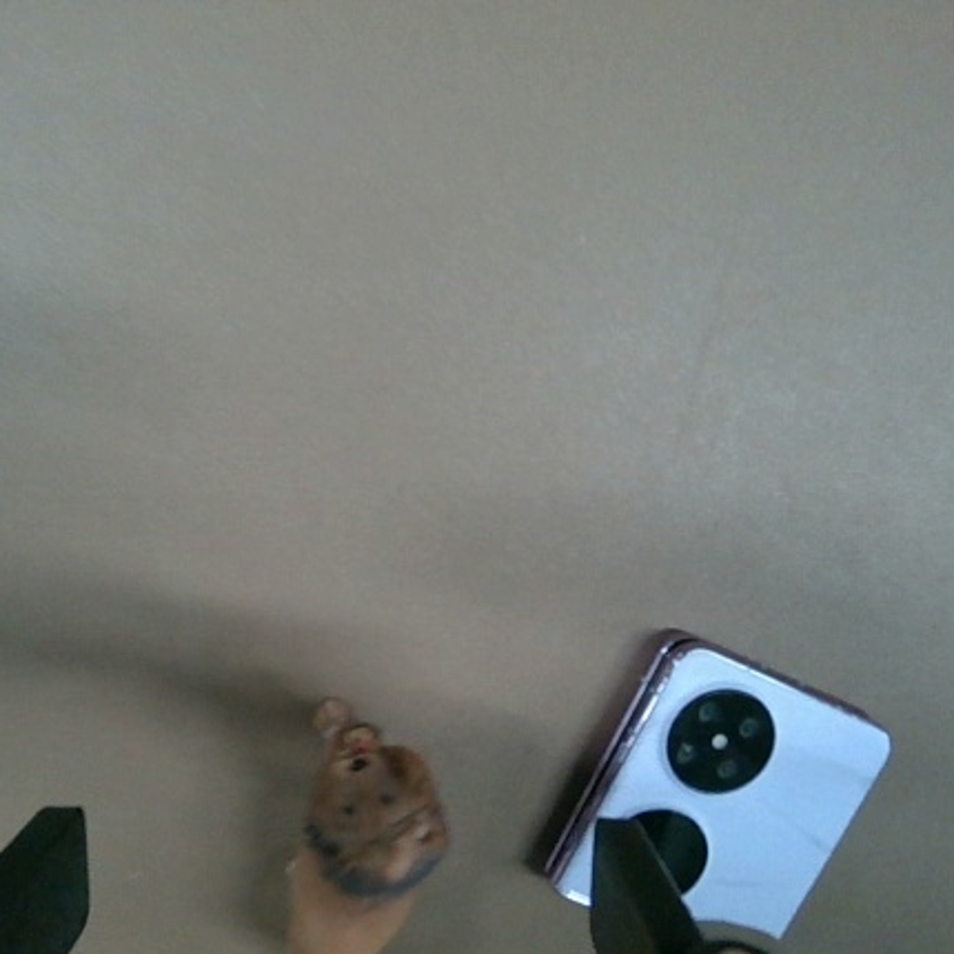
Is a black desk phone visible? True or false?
false
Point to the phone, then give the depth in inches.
742,779, 9.7 inches
